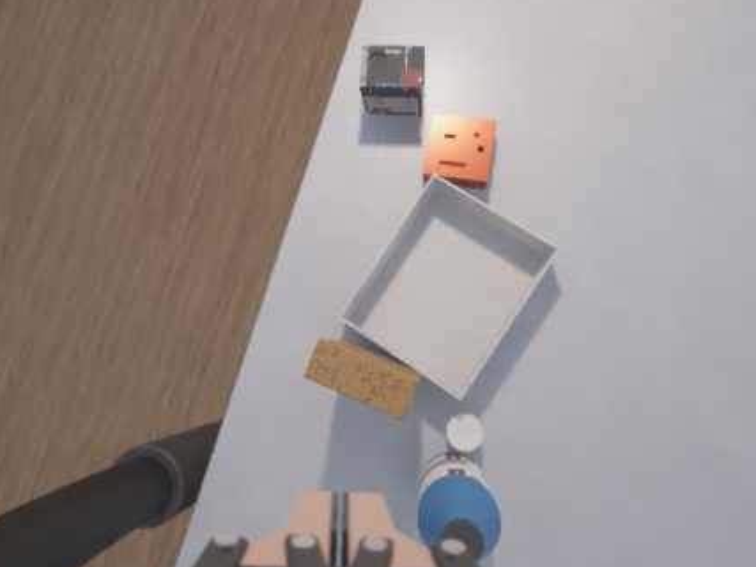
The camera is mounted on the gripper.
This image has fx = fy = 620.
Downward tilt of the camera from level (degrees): 82°
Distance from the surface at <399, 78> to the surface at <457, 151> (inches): 4 in
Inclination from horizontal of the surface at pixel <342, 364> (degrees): 0°
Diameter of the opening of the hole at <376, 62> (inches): 1 in
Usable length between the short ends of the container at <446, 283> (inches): 7 in
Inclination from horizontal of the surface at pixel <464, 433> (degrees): 0°
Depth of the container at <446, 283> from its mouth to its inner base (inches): 2 in
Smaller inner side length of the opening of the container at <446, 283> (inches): 6 in
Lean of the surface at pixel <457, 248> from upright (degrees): 90°
